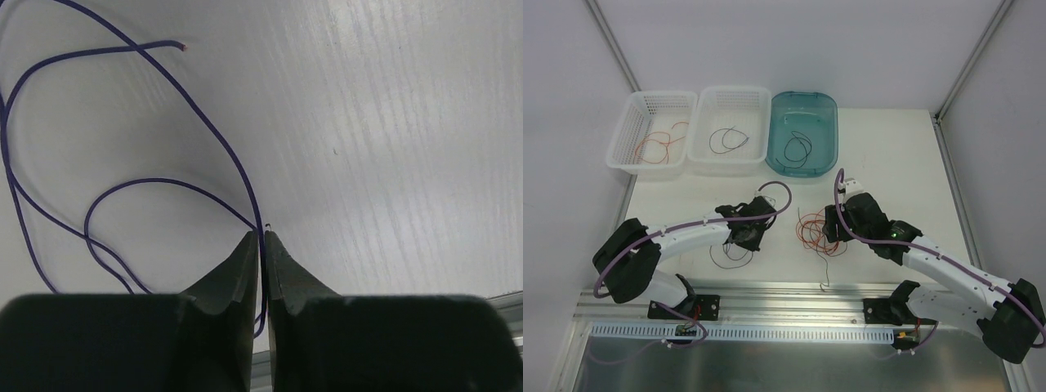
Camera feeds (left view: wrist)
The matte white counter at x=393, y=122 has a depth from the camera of 14 cm.
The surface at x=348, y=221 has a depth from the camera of 16 cm.
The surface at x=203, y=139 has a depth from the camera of 14 cm.
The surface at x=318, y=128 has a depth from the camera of 14 cm.
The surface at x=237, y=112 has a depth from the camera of 14 cm.
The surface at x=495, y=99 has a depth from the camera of 13 cm.
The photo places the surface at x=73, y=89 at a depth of 13 cm.
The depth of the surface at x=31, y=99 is 13 cm.
